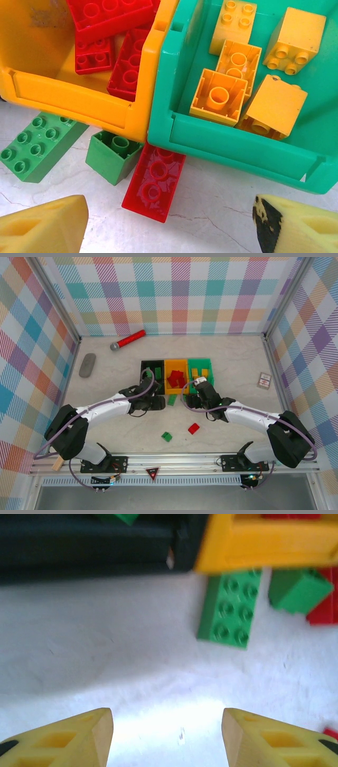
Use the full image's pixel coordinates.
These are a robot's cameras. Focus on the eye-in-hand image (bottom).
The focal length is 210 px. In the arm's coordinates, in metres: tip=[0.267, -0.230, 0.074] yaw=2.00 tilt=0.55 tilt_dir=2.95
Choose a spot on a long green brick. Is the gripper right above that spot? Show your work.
Long green brick: pixel (228, 609)
Where the gripper would land: (140, 690)
Gap right in the image ~ 0.055 m
Gap up in the image ~ 0.055 m
Image right, in the arm's axes = (cos(yaw), sin(yaw)) = (cos(2.00), sin(2.00)) = (-0.416, 0.909)
Image up, in the arm's axes = (-sin(yaw), cos(yaw)) = (-0.909, -0.416)
Move = gap right * image right + gap up * image up = 0.055 * (-0.416, 0.909) + 0.055 * (-0.909, -0.416) = (-0.073, 0.027) m
New position = tip + move = (0.267, -0.230) + (-0.073, 0.027) = (0.194, -0.203) m
Length of the move = sqrt((-0.073)**2 + 0.027**2) = 0.078 m
Lined up (within 0.02 m)? 0.078 >= 0.02, so no
